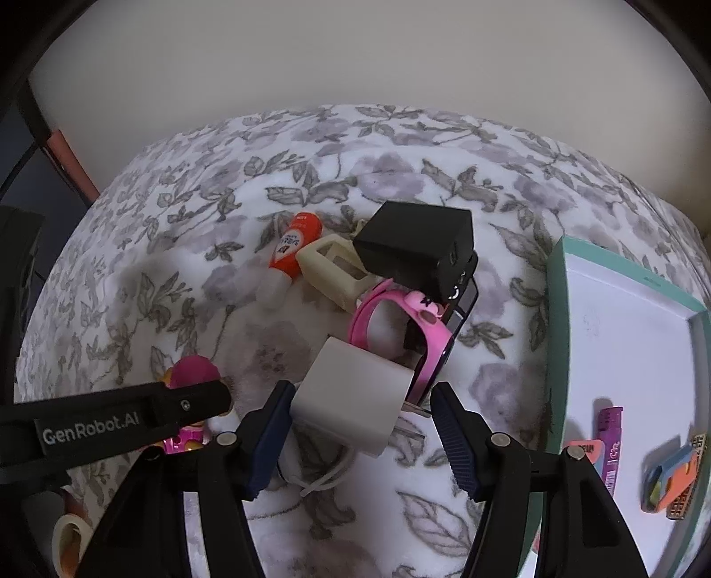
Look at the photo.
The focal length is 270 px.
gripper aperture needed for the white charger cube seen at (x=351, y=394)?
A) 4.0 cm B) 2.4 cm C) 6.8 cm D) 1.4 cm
A
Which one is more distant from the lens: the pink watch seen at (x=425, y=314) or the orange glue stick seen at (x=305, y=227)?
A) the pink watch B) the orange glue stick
B
